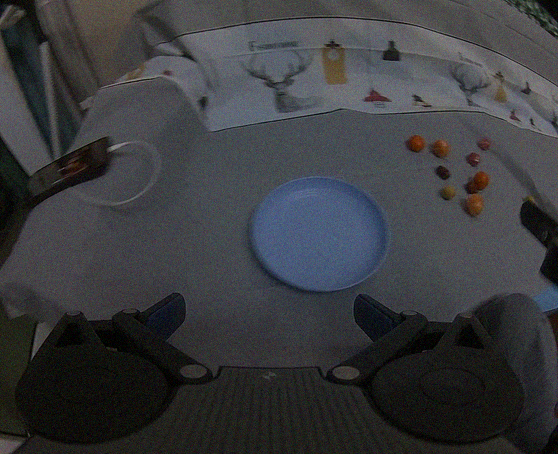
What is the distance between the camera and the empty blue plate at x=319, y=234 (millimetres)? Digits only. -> 378
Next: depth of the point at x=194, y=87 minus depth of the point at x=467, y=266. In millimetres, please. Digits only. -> 195
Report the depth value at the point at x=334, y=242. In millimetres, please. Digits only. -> 368
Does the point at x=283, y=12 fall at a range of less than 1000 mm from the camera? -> yes
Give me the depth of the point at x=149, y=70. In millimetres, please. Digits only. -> 485
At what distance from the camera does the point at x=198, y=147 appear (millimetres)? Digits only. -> 497
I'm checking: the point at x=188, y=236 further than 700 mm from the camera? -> no
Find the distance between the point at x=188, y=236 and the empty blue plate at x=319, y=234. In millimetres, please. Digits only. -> 191
